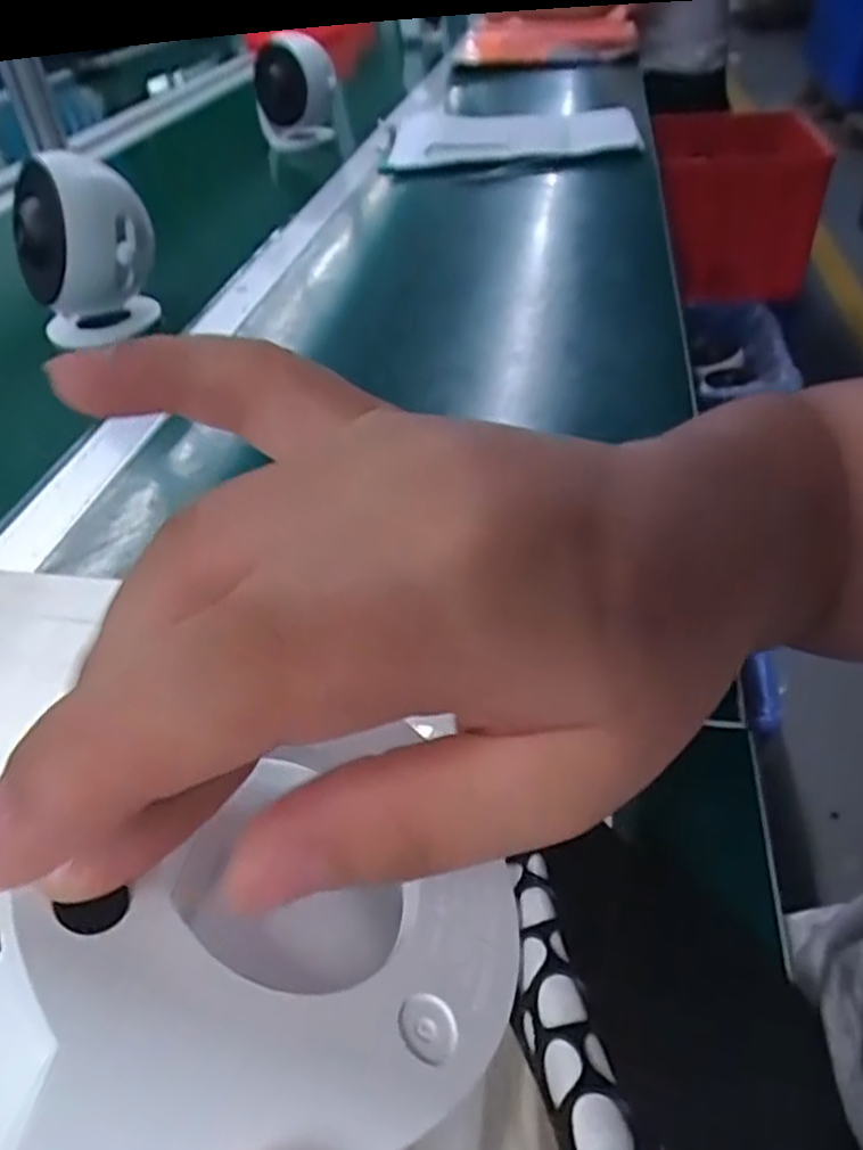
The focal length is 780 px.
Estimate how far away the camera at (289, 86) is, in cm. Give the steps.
Edge pixels: (292, 33), (292, 152)
Real size ~ 15.9 cm
Size in pixels = 152 - 33 = 119 px
Depth = focal length * real size / size in pixels = 780 * 15.9 / 119 = 104.2 cm
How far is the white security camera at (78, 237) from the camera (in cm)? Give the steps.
Edge pixels: (70, 150), (70, 350)
Real size ~ 15.6 cm
Size in pixels = 350 - 150 = 200 px
Depth = focal length * real size / size in pixels = 780 * 15.6 / 200 = 60.8 cm
